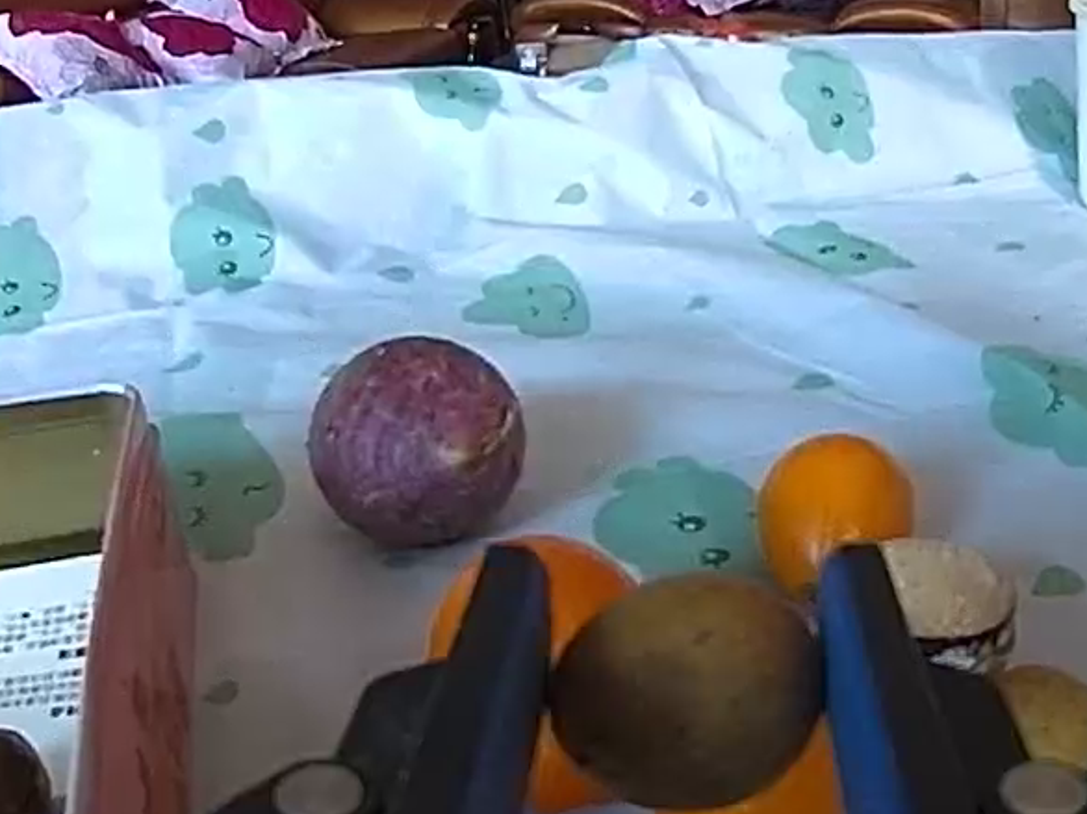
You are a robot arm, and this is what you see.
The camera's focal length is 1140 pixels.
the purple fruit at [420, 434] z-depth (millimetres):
243
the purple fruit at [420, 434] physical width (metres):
0.05
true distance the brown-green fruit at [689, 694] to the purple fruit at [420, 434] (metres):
0.15
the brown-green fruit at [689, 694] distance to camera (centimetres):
11
